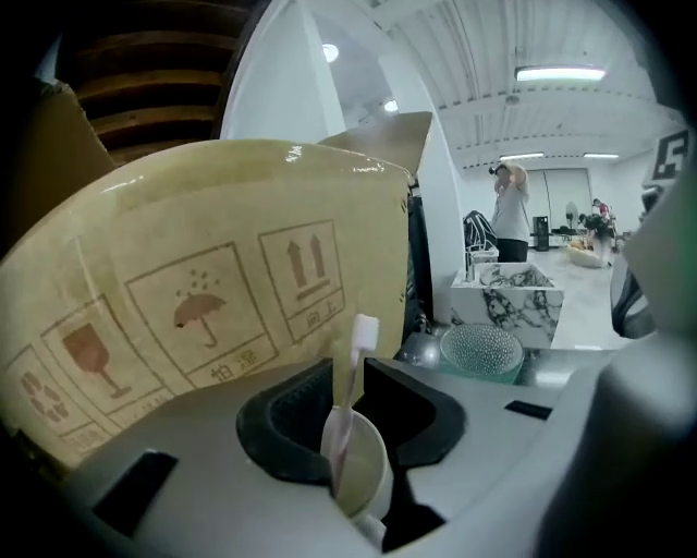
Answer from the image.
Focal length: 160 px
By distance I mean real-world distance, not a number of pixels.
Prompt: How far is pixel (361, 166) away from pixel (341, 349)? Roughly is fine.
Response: About 6 inches, straight-line.

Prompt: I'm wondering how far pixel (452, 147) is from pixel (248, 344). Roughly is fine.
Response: They're about 177 inches apart.

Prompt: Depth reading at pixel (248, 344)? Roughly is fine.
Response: Roughly 3 inches.

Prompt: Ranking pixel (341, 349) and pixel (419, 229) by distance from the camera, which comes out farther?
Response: pixel (419, 229)

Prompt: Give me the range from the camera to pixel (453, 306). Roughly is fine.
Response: The depth is 25 inches.

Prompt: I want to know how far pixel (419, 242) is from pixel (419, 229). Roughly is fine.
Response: Roughly 5 inches.

